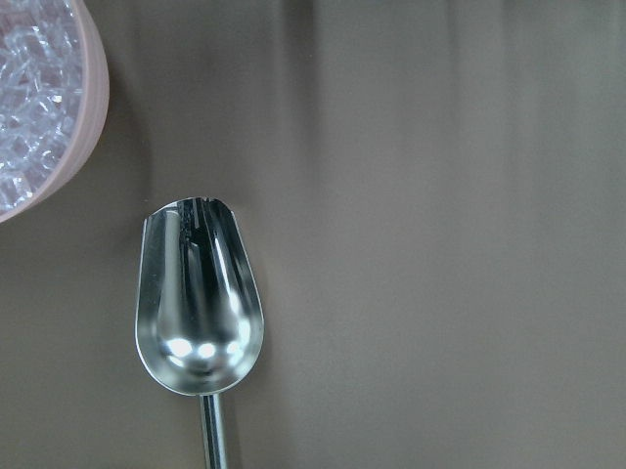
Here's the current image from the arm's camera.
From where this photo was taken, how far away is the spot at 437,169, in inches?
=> 14.0 inches
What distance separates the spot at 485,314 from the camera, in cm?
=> 37.3 centimetres
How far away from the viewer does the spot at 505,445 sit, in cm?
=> 38.9 centimetres
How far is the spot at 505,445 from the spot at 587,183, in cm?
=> 23.0 centimetres
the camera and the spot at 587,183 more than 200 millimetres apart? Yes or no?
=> yes
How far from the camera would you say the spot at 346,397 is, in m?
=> 0.385 metres
